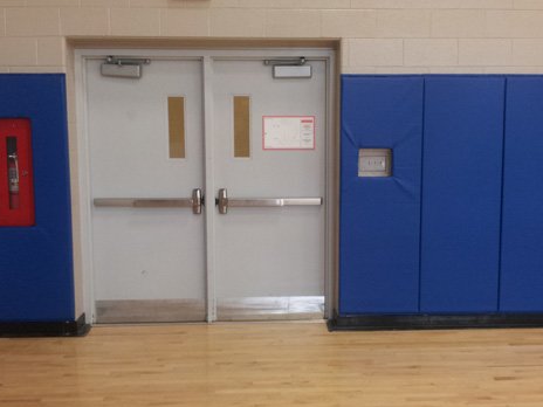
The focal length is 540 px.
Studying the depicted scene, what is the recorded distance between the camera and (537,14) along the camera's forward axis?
3975 mm

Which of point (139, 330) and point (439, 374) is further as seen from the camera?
point (139, 330)

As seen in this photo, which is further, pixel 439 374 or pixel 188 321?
pixel 188 321

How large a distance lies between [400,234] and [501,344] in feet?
3.46

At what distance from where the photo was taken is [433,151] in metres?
4.00

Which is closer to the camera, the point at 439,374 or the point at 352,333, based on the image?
the point at 439,374

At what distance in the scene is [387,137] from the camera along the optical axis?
3977 millimetres

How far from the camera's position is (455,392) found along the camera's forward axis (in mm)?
3115

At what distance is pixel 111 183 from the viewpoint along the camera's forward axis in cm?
425

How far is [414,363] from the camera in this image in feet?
11.6

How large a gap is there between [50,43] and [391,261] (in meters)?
2.94

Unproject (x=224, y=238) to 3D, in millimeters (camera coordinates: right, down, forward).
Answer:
(-378, 276, 4319)

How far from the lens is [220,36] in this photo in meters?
3.92

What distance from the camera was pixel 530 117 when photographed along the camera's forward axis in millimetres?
4000

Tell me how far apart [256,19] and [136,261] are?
208 centimetres

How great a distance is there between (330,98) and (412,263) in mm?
1413

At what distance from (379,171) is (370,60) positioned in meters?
0.82

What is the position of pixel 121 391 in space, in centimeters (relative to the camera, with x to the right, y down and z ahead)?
(-88, 110, 318)

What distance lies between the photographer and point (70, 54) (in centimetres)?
403

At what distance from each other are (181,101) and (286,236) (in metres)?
1.34

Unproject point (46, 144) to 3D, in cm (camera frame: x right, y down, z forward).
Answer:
(-162, -42, 391)
